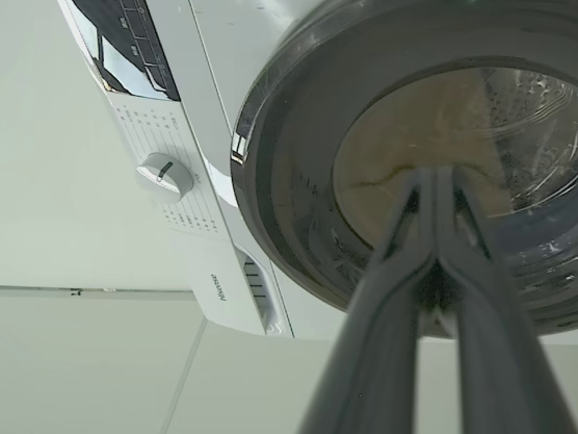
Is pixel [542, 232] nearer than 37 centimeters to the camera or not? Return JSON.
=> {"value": false}
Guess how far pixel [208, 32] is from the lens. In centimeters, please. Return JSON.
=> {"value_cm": 44.2}
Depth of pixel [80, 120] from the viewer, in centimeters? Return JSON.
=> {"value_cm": 135.9}
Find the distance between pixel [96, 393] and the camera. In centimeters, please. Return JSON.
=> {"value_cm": 164.6}
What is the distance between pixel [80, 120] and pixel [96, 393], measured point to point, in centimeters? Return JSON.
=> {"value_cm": 76.9}
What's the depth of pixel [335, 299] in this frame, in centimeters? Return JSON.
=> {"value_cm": 61.9}
